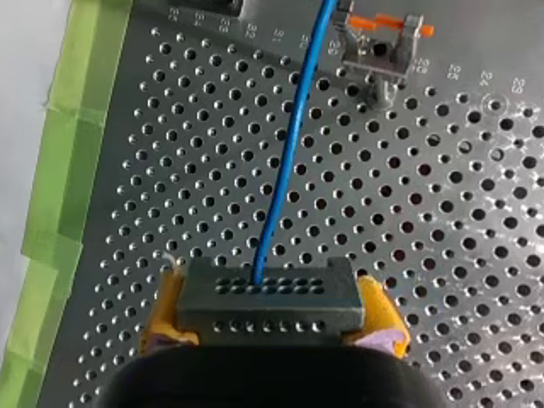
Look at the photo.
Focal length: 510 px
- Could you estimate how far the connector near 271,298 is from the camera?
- 0.115 meters
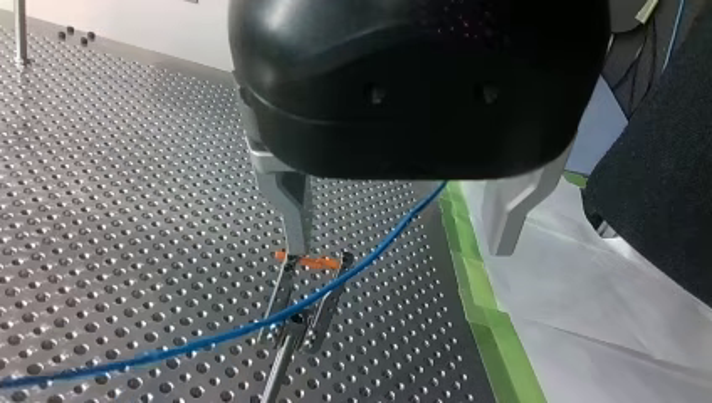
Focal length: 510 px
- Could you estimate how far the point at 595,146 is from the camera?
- 1.047 meters
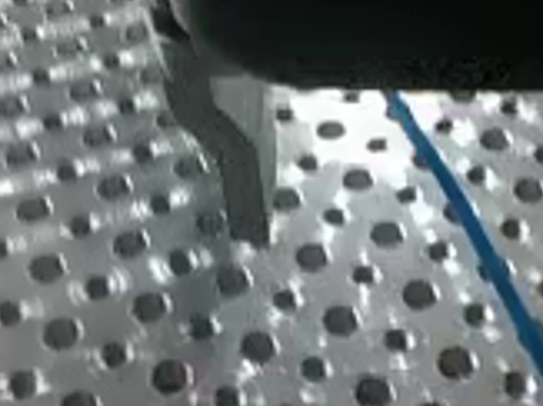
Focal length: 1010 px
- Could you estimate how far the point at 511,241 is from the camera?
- 0.245 meters
